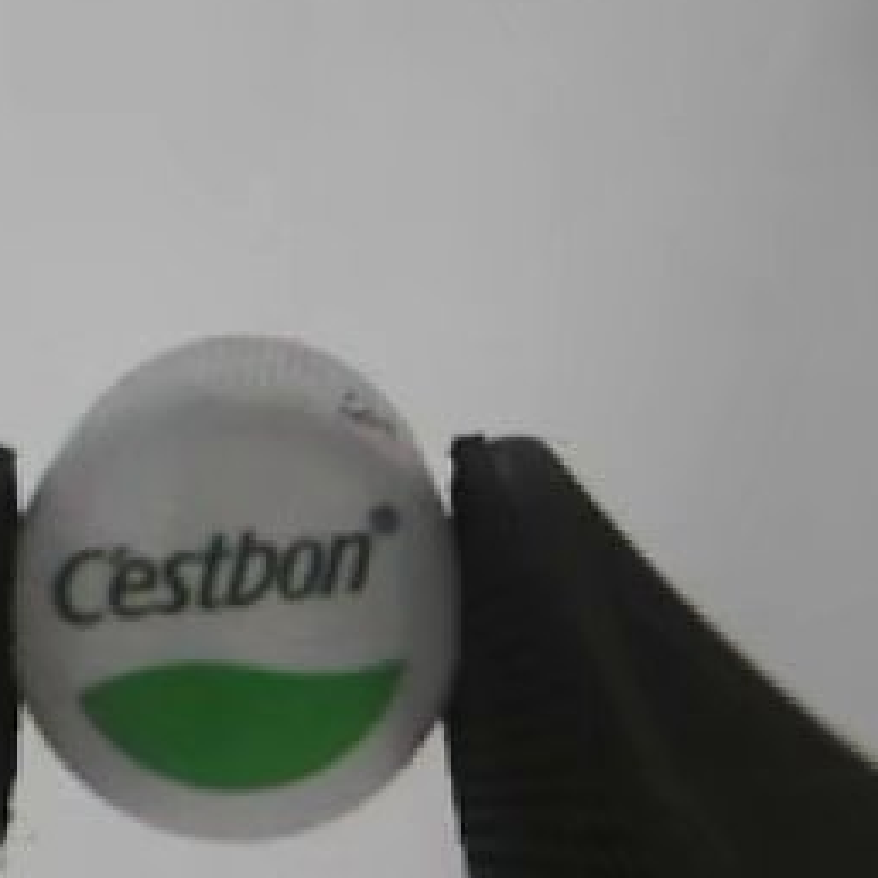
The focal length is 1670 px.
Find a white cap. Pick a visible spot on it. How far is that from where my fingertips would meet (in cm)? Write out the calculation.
Where the fingertips would meet: at (242, 566), depth ≈ 12.1 cm
White cap: at (237, 602), depth ≈ 10.7 cm
Ahead = object depth - fingertip depth = 10.7 - 12.1 = -1.4 cm
Right of the fingertips ≈ 0.0 cm
Down from the fingertips ≈ -0.1 cm
Distance = sqrt(ahead^2 + right^2 + down^2) = sqrt((-1.4)^2 + 0.0^2 + (-0.1)^2) = 1.4 cm
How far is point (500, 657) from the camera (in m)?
0.100
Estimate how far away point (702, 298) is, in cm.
22.8
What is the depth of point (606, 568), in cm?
9.7
